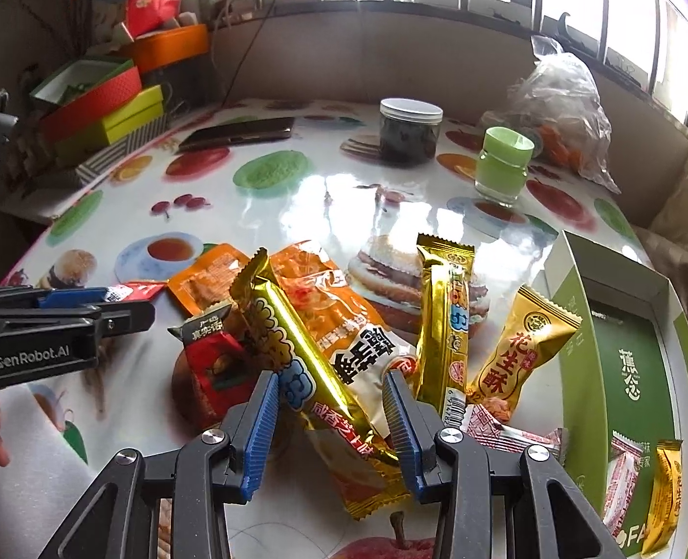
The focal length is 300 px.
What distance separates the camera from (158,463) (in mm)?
61

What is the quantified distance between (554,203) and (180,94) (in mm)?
713

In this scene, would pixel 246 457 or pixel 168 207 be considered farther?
pixel 168 207

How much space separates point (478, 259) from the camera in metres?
0.20

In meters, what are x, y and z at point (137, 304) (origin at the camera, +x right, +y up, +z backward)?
(-0.115, -0.012, -0.139)

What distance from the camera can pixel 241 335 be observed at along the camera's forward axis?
0.13 metres

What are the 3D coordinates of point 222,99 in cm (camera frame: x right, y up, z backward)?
(-26.7, 41.3, -55.3)

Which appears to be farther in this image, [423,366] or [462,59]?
[462,59]

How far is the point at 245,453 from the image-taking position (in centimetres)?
6.7

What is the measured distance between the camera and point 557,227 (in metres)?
0.24

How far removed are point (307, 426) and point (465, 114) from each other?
56.7cm

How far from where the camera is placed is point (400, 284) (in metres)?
0.18

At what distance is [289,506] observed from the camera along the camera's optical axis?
98mm

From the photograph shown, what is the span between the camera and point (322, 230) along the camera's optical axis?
21.9 centimetres

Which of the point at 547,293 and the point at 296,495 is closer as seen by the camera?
the point at 296,495

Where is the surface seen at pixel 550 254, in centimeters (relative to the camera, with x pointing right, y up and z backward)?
(15.4, 2.1, -18.5)

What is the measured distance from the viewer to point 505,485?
59 mm

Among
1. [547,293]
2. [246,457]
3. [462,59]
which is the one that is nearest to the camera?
[246,457]

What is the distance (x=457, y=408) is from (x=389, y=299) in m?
0.08

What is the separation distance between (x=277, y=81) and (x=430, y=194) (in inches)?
18.52

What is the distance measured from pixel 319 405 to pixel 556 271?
18.1 centimetres

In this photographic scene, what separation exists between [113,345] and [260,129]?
1.069 ft

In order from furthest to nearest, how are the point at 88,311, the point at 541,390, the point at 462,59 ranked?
the point at 462,59
the point at 541,390
the point at 88,311
